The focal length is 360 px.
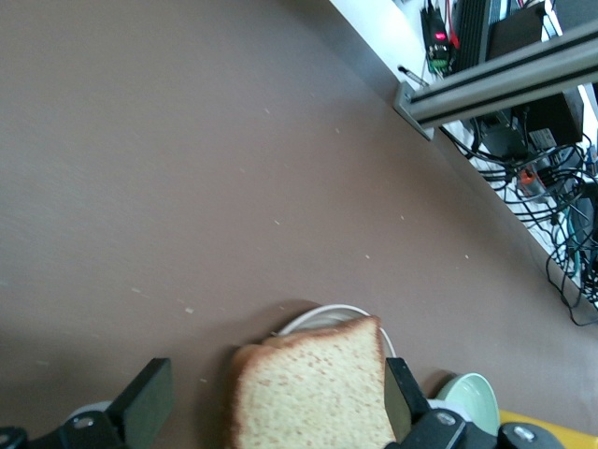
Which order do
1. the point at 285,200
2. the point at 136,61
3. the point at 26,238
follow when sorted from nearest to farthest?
1. the point at 26,238
2. the point at 136,61
3. the point at 285,200

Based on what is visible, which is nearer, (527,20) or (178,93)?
(178,93)

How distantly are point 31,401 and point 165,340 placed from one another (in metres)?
0.076

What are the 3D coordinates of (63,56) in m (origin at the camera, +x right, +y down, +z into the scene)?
(-0.143, -0.103, 0.214)

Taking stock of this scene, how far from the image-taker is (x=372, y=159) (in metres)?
0.407

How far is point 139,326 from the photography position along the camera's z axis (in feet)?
0.769

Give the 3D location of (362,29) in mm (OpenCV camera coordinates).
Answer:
(68, -227, 410)

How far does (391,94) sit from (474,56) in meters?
0.172

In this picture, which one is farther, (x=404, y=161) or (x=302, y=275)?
(x=404, y=161)

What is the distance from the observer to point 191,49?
269 millimetres

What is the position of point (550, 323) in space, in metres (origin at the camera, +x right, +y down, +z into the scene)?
(0.564, 0.214, 0.814)

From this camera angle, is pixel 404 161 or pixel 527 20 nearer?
pixel 404 161

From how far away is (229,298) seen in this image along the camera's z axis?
0.280 metres

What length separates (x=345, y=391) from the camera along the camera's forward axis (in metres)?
0.283

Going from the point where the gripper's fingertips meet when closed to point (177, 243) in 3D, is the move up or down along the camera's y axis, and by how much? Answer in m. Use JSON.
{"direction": "up", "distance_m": 0.052}

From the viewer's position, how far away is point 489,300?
0.596m

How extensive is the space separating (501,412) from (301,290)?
18.25 inches

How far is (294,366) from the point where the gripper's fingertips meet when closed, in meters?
0.104

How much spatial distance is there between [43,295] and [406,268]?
0.363 metres

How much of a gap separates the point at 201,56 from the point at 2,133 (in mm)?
141

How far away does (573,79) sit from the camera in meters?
0.343

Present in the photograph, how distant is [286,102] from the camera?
32.8 cm

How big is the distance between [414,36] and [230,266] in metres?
0.416

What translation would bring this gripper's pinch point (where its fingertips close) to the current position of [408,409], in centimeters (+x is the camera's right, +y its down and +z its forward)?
(4.4, -0.5, -5.0)

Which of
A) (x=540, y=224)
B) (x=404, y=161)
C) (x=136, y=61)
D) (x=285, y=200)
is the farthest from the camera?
(x=540, y=224)

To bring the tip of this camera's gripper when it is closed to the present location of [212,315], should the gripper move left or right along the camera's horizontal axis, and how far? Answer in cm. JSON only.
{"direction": "left", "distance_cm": 5.7}

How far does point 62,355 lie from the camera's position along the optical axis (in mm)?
205
